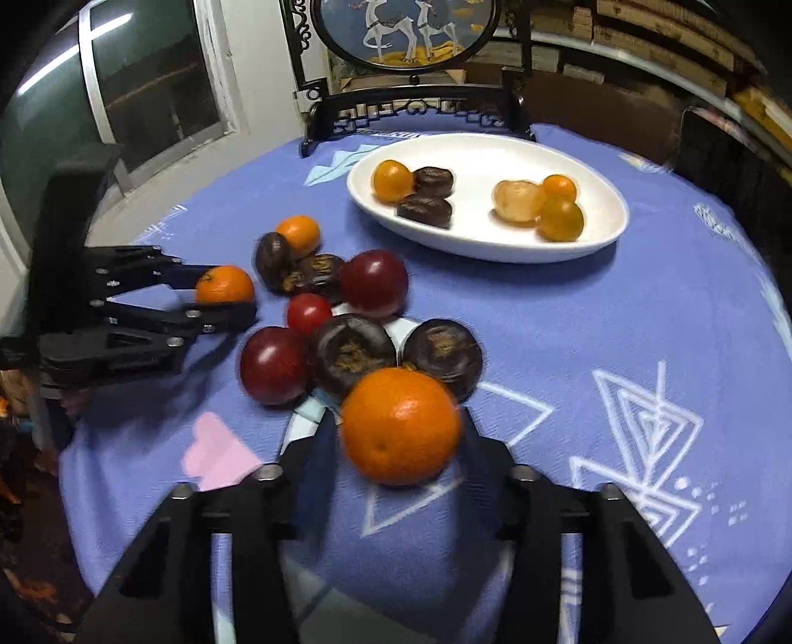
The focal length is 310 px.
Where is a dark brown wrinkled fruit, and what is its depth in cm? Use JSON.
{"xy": [350, 345], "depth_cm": 13.6}
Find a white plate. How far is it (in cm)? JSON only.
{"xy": [479, 162], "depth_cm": 30.4}
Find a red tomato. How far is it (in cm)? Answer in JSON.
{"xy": [306, 311], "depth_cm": 15.8}
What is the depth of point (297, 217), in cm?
21.6
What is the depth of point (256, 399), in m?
0.134
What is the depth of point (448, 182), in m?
0.244
